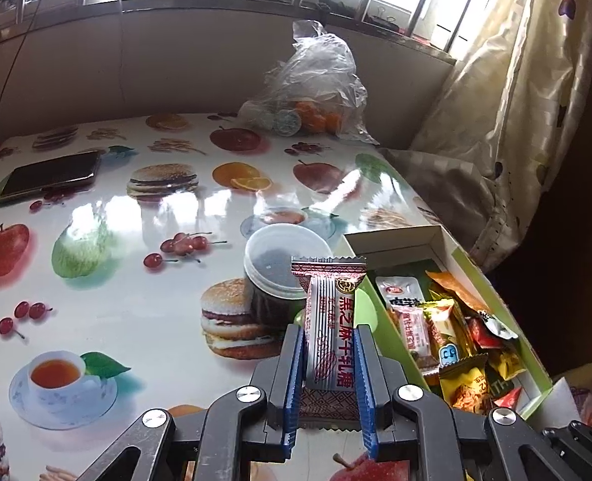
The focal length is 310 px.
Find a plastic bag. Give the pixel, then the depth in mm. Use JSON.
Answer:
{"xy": [317, 89], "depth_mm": 458}

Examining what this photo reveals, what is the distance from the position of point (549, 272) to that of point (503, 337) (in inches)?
30.77

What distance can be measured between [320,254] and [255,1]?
50.4 cm

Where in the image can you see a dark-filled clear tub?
[285, 265]

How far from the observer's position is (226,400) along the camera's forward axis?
0.243 ft

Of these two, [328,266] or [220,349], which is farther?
[220,349]

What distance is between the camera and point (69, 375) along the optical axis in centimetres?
18.0

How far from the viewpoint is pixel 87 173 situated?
0.331 meters

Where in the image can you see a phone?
(51, 175)

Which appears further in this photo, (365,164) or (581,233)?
(581,233)

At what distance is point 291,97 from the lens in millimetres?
472

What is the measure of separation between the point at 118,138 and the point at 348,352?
48.4 cm

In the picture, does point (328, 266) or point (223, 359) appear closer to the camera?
point (328, 266)

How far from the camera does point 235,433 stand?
0.201ft

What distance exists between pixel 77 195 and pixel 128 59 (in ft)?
0.962

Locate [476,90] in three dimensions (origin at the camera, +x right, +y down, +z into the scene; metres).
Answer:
(0.441, -0.388, 0.618)

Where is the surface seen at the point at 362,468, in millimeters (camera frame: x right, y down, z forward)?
(45, 168, 180)

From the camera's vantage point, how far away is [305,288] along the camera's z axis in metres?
0.130

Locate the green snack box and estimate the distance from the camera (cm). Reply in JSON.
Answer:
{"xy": [408, 240], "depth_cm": 34.8}

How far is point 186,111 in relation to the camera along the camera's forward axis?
21.11 inches

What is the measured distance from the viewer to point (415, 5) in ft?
1.719
